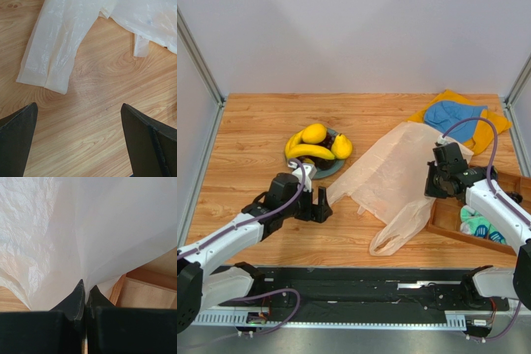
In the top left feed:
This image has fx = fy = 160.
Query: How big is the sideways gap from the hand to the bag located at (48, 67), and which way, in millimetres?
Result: For the bag located at (48, 67): 36 millimetres left.
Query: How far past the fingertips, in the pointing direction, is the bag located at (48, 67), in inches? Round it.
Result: 2 inches from the fingertips.
